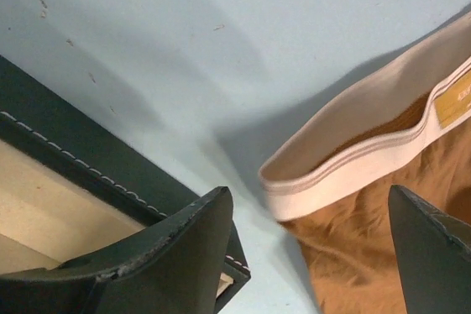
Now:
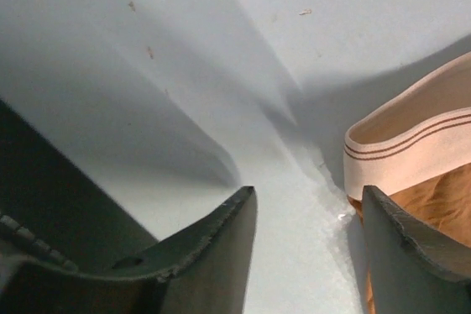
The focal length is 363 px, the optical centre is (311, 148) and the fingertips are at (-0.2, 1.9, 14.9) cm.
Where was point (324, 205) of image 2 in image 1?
[257, 226]
